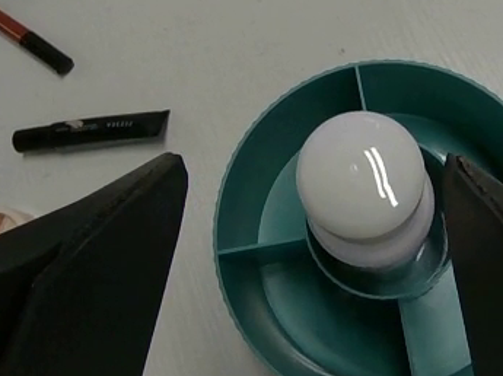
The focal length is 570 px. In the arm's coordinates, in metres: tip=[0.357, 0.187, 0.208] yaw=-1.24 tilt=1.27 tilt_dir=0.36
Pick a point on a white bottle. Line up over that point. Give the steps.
White bottle: at (366, 182)
Going straight down, the gripper lands at: (315, 175)
Error right in the picture ≈ 0.014 m
Error up in the picture ≈ -0.003 m
Picture right, in the arm's axes = (cos(yaw), sin(yaw)) = (cos(-1.24), sin(-1.24)) = (0.325, -0.946)
Picture up, in the arm's axes = (-sin(yaw), cos(yaw)) = (0.946, 0.325)
Move = error right × picture right + error up × picture up = 0.014 × (0.325, -0.946) + (-0.003) × (0.946, 0.325) = (0.002, -0.014) m
Goal = tip + move = (0.357, 0.187) + (0.002, -0.014) = (0.359, 0.173) m
Distance to move = √(0.002² + (-0.014)²) = 0.014 m
Lined up to begin with (within 0.02 m)? 0.014 < 0.02, so yes
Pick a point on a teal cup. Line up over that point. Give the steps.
Teal cup: at (252, 290)
Going straight down, the gripper lands at: (315, 175)
Error right in the picture ≈ -0.045 m
Error up in the picture ≈ -0.021 m
Picture right, in the arm's axes = (cos(yaw), sin(yaw)) = (cos(-1.24), sin(-1.24)) = (0.325, -0.946)
Picture up, in the arm's axes = (-sin(yaw), cos(yaw)) = (0.946, 0.325)
Move = error right × picture right + error up × picture up = -0.045 × (0.325, -0.946) + (-0.021) × (0.946, 0.325) = (-0.034, 0.036) m
Goal = tip + move = (0.357, 0.187) + (-0.034, 0.036) = (0.323, 0.223) m
Distance to move = √((-0.034)² + 0.036²) = 0.050 m
Lined up to begin with (within 0.02 m)? 0.050 ≥ 0.02, so no
